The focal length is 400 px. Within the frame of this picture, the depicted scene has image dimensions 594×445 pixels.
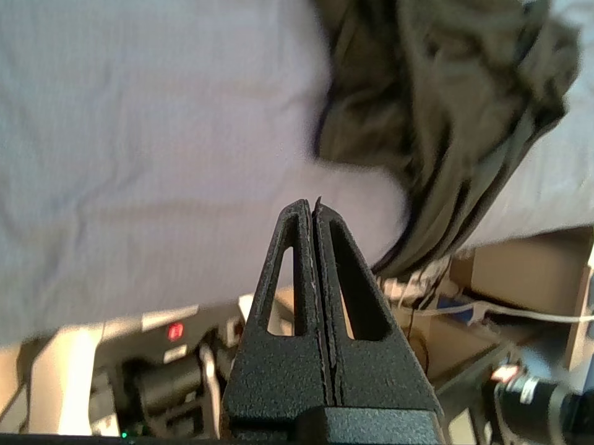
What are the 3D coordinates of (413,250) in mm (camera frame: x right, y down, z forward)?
(143, 35, 509)

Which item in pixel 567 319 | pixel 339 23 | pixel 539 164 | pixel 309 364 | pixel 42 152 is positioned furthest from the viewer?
pixel 567 319

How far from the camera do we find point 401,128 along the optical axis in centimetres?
39.6

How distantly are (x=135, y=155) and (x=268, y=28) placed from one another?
143 mm

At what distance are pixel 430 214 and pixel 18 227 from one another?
40.5 cm

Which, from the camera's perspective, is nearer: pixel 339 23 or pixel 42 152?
pixel 42 152

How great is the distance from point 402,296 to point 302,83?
116.3 centimetres

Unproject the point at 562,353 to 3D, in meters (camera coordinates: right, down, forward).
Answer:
(0.788, 0.389, 1.225)

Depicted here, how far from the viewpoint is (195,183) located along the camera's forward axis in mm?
304

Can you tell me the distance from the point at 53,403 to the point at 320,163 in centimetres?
54.3

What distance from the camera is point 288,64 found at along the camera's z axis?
0.329 metres

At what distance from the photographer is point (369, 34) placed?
349 millimetres

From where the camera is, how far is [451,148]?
0.424 metres

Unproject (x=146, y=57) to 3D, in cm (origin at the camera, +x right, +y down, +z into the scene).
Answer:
(-10.0, -10.9, 26.1)

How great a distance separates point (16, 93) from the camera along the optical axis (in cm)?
22.2

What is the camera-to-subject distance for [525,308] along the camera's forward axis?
1289 millimetres

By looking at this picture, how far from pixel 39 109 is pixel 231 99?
0.427ft

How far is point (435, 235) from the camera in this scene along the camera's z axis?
510mm

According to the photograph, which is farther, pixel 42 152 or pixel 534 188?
pixel 534 188

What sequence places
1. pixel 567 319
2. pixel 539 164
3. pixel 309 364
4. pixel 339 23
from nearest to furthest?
pixel 309 364 → pixel 339 23 → pixel 539 164 → pixel 567 319

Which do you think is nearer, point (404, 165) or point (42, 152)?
point (42, 152)

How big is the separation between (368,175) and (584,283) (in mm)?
1022

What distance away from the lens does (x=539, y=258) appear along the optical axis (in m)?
1.228
